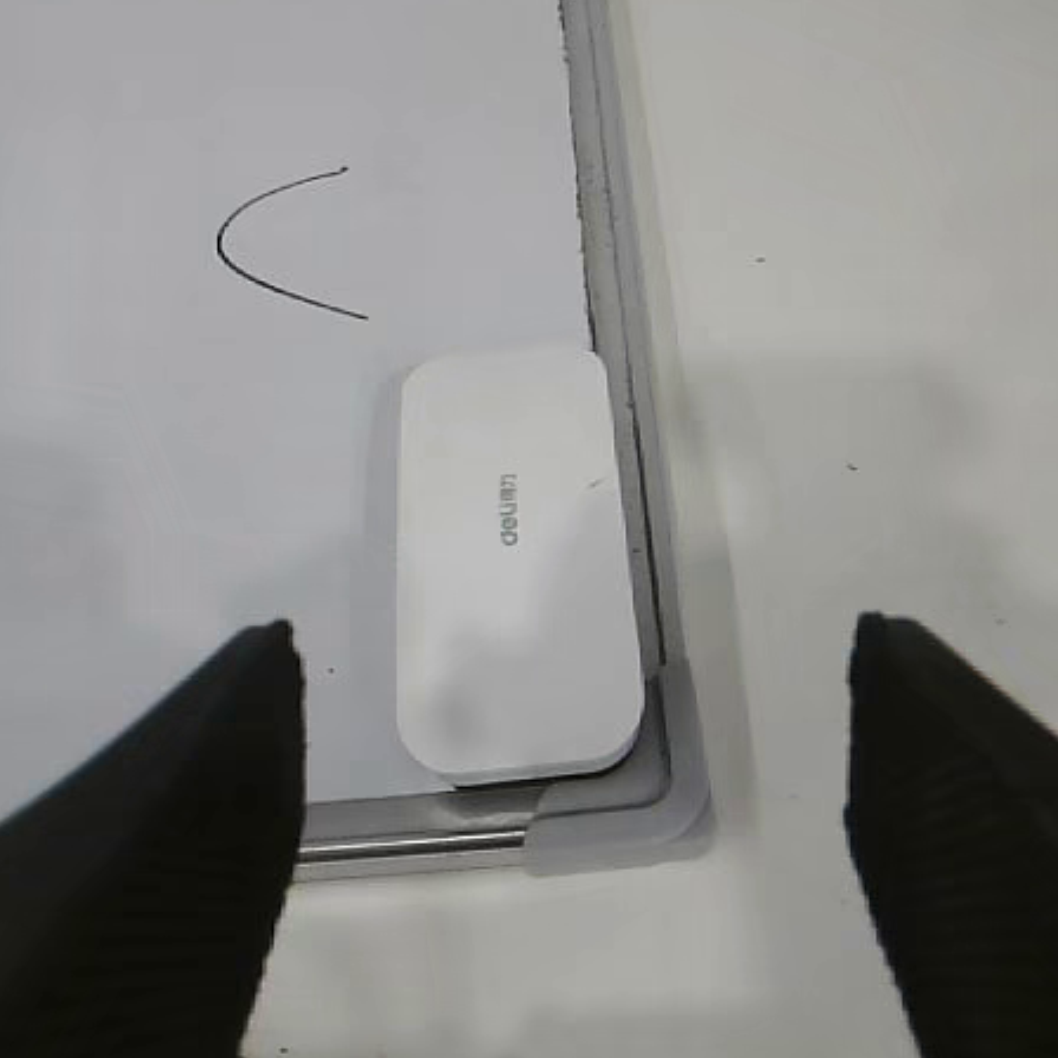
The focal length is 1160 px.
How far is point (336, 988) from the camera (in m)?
0.291
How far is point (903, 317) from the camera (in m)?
0.412
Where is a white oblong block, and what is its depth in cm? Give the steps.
Position in the image: (513, 563)
Opposite edges: (386, 579), (626, 552)
Size in pixels = √((626 - 386)² + (579 - 552)²) = 242 px
Physical size ≈ 6.6 cm
Depth = focal length × physical size / size in pixels = 1160 × 6.6 / 242 = 31.6 cm
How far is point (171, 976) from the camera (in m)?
0.085
